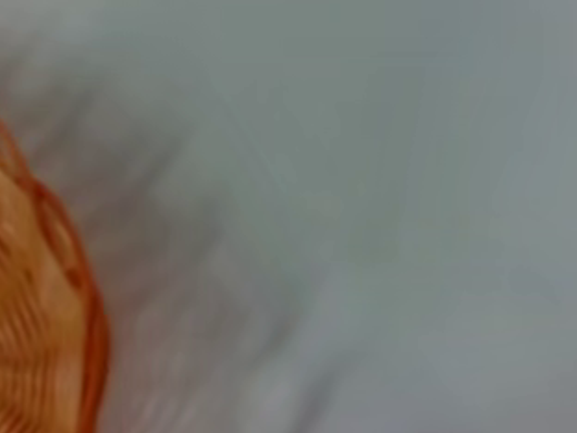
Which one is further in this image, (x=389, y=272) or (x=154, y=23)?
(x=154, y=23)

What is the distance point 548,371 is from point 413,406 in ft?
0.106

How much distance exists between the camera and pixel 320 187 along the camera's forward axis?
0.292 m

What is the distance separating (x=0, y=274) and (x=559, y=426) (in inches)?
5.87

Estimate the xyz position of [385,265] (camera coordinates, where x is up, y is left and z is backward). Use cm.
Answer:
(-1.2, -2.4, -28.2)

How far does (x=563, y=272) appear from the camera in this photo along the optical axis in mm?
272

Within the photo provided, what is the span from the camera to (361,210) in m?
0.288

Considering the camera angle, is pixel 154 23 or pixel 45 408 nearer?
pixel 45 408

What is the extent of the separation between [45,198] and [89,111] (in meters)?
0.032

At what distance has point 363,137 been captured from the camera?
293 mm

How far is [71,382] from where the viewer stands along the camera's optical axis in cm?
28.1

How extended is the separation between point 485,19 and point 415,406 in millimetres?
103

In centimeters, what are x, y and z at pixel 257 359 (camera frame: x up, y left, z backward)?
(-3.6, 0.8, -28.2)

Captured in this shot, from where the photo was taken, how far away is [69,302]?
286mm

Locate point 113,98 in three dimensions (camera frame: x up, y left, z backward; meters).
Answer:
(0.033, 0.050, -0.315)

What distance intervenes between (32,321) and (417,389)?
4.03 inches

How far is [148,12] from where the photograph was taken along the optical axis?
1.053 feet

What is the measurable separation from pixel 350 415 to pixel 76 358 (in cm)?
7.0

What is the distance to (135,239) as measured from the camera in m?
0.300

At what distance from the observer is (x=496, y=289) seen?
0.274 meters
